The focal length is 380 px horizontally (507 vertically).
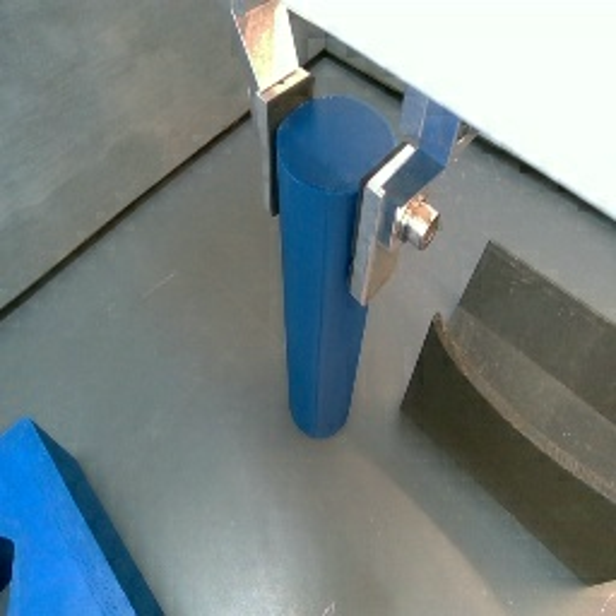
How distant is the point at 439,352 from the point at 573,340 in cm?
11.4

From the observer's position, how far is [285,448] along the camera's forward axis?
9.18 inches

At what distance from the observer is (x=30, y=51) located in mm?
277

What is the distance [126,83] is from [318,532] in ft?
0.996

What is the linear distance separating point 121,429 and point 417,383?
0.185 meters

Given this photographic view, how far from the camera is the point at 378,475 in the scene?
22.5cm

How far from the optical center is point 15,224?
0.277 m

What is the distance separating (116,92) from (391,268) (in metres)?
0.282

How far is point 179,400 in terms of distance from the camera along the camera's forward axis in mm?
248

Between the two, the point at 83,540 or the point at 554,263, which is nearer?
the point at 83,540

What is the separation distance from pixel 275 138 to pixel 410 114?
0.055 m

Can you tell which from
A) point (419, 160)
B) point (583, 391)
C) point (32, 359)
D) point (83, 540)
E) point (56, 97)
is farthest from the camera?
point (56, 97)

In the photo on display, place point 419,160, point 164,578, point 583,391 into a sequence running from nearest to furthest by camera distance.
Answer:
point 419,160, point 164,578, point 583,391

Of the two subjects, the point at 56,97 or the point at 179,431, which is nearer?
the point at 179,431

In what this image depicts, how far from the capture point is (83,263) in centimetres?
30.1

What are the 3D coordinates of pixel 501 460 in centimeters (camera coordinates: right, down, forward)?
(10.6, 6.0, 19.8)

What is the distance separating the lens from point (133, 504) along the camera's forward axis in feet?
0.718

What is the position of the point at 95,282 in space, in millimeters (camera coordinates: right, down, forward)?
(-161, -16, 292)

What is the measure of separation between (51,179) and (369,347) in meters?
0.260

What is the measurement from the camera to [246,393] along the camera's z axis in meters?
0.250

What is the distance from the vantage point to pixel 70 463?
0.691ft

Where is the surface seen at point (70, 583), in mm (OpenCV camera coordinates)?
(-97, 86, 157)
